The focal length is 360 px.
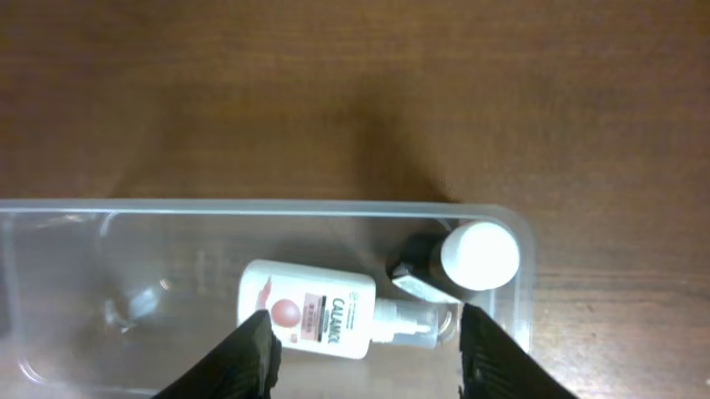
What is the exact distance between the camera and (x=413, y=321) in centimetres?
25.4

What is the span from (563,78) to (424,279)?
0.581 feet

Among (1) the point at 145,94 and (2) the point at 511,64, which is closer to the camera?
(2) the point at 511,64

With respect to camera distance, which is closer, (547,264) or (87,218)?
(547,264)

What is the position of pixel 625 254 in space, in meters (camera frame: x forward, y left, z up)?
(0.261, -0.200, -0.041)

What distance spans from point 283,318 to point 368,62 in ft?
0.635

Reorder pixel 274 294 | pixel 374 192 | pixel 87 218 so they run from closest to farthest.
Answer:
1. pixel 274 294
2. pixel 374 192
3. pixel 87 218

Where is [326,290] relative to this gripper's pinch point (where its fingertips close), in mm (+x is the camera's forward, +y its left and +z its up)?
(155, 17, -29)

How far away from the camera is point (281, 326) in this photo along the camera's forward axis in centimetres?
25.3

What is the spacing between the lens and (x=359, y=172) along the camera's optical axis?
272 millimetres

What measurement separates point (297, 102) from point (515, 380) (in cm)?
24.3

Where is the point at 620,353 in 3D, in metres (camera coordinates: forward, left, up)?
(0.269, -0.203, -0.117)

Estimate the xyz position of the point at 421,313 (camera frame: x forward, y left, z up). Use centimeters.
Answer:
(25.7, -5.0, -8.2)

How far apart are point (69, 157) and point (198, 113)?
0.385 ft

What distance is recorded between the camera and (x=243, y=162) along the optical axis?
279 millimetres

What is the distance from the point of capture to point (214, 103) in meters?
0.276

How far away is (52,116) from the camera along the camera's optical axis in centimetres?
28.9

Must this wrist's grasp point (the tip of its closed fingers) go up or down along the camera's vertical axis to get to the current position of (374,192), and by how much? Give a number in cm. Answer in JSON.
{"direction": "up", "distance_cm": 3.9}

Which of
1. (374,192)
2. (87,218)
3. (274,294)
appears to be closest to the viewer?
(274,294)

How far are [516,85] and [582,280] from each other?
0.152 m

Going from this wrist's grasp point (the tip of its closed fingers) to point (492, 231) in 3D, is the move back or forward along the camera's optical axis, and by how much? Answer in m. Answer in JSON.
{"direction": "forward", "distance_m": 0.066}

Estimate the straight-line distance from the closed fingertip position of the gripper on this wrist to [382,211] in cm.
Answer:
18.1

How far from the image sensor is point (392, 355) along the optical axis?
28.5 cm

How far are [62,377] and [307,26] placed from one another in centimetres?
36.4

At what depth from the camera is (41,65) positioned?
0.937 ft

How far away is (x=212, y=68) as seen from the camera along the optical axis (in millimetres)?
274
